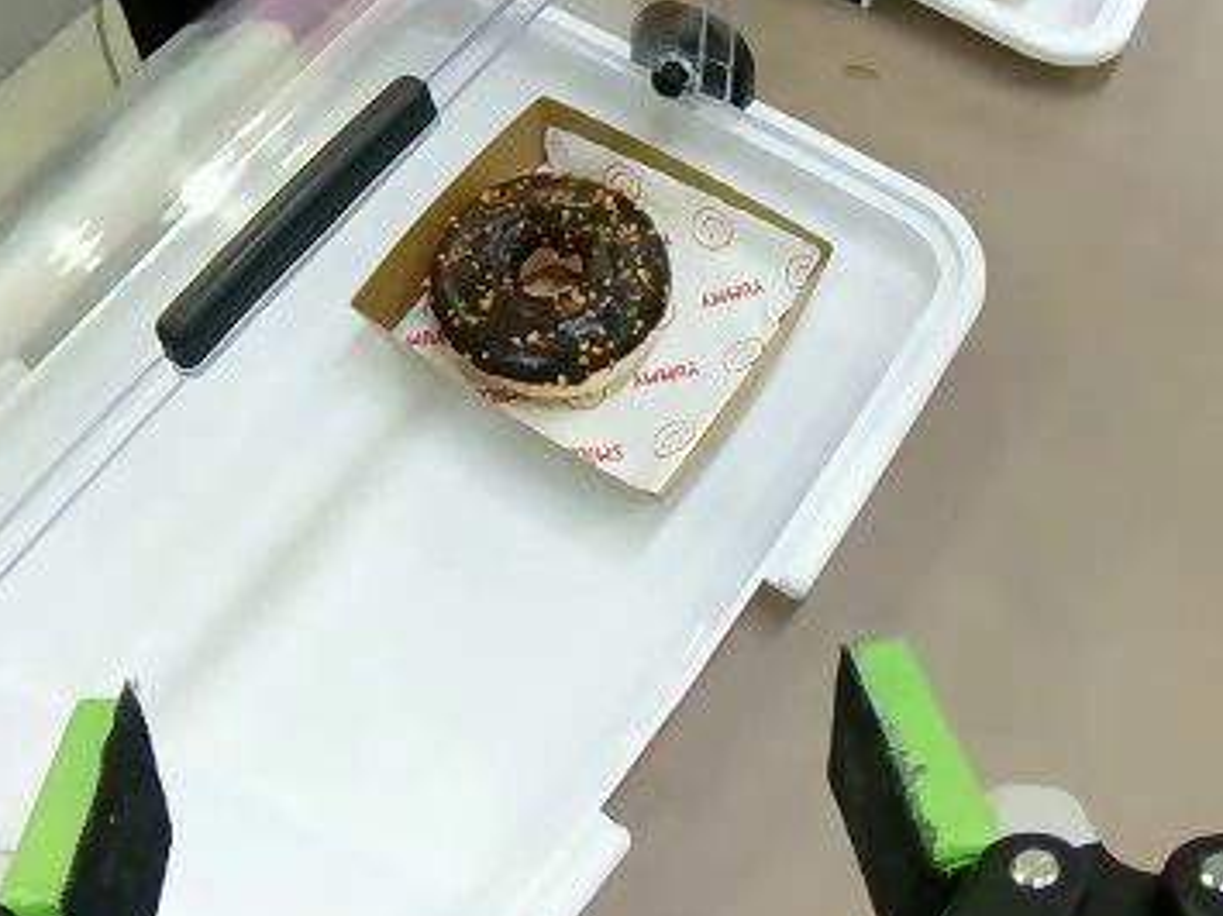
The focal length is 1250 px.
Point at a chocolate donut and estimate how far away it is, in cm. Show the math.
Position in the image: (549, 273)
Endpoints: (445, 233), (649, 334)
Size in pixels = sqrt((649 - 445)^2 + (334 - 233)^2) = 228 px
Real size: about 8.9 cm
Distance from the camera = focal length * real size / size in pixels = 1250 * 8.9 / 228 = 48.8 cm
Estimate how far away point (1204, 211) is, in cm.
50.2
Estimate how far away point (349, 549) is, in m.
0.456
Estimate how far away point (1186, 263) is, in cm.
49.0
